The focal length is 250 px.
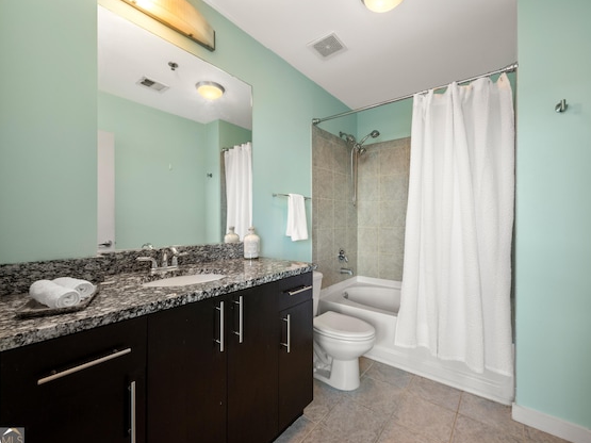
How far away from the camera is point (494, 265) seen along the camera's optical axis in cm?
155

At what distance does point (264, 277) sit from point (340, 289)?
1.64 metres

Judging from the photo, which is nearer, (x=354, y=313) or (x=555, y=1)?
(x=555, y=1)

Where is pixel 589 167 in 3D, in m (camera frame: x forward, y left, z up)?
(1.23, -1.43, 0.26)

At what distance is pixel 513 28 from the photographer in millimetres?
1665

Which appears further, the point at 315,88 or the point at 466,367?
the point at 315,88

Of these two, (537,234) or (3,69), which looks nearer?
(3,69)

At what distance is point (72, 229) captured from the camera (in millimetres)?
1058

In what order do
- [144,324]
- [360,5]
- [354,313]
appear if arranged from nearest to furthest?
[144,324] < [360,5] < [354,313]

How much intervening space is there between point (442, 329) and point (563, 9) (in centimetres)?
188

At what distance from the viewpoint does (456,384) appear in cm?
176

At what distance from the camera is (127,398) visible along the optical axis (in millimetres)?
764

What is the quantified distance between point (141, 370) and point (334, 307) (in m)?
1.67

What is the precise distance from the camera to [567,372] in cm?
130

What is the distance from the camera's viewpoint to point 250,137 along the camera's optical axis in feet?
5.75

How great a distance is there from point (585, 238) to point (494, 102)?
0.95 metres

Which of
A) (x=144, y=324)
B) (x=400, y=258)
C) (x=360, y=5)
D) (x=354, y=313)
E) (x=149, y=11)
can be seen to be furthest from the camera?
(x=400, y=258)

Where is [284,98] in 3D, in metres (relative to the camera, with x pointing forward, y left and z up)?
(2.03, 0.08, 0.98)

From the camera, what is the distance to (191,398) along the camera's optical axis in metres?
0.91

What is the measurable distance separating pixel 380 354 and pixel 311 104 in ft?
7.30

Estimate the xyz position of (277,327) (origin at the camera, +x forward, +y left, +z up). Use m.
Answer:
(1.24, 0.09, -0.52)

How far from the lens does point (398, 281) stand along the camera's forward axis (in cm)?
270

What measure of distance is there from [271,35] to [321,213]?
1436 mm
